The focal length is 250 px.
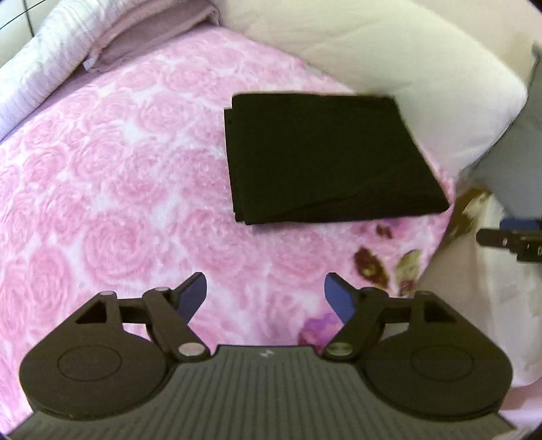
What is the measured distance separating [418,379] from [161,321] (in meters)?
0.080

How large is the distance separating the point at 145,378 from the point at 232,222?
1.040 ft

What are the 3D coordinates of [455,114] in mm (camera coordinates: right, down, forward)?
(393, -234, 391)

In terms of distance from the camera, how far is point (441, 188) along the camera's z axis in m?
0.383

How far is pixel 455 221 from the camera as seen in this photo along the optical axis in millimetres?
506

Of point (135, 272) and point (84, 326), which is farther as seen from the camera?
point (135, 272)

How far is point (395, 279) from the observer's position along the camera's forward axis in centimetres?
33.6

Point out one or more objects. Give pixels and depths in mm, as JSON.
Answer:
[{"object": "pink rose-patterned bedspread", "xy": [119, 176], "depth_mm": 388}, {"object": "black garment", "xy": [325, 156], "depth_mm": 377}]

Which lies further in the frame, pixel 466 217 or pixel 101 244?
pixel 466 217

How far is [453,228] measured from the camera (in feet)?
1.679

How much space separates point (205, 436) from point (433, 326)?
7.1 cm

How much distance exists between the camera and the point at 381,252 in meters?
0.351

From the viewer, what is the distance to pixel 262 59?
54.8 centimetres

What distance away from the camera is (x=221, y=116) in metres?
0.464

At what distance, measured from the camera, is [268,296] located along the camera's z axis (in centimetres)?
31.3

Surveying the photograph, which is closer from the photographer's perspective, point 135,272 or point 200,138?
point 135,272

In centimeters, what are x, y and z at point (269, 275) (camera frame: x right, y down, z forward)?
(-0.2, 6.7, 32.6)
